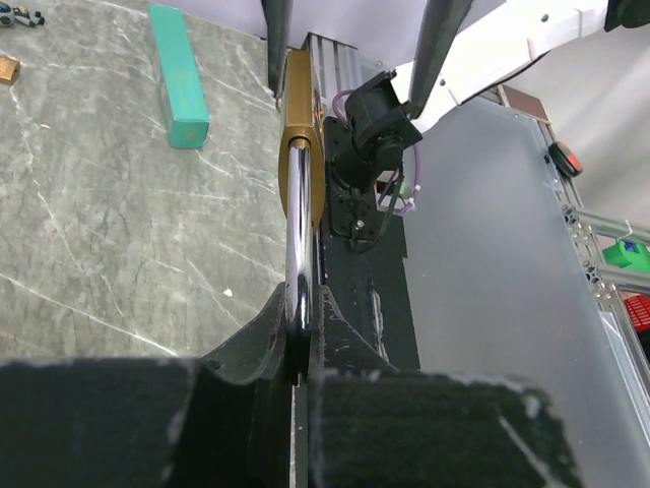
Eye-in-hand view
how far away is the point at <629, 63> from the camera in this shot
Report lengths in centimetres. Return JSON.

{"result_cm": 88.7}

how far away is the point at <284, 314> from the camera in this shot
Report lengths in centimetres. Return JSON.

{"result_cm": 10.9}

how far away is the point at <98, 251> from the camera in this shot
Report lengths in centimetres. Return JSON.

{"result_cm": 38.4}

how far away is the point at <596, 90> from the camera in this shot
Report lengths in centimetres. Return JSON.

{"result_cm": 94.9}

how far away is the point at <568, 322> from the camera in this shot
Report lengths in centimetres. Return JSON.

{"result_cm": 61.3}

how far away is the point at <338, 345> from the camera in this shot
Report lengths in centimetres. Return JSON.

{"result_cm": 8.8}

